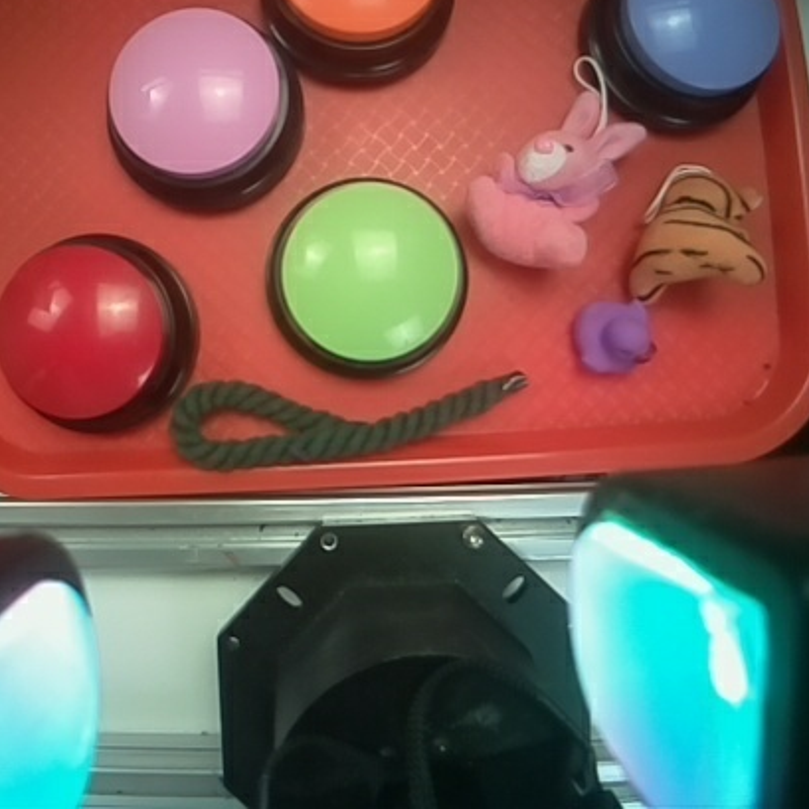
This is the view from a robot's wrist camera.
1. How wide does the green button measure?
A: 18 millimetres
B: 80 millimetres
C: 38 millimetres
B
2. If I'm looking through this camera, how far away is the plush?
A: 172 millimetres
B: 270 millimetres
B
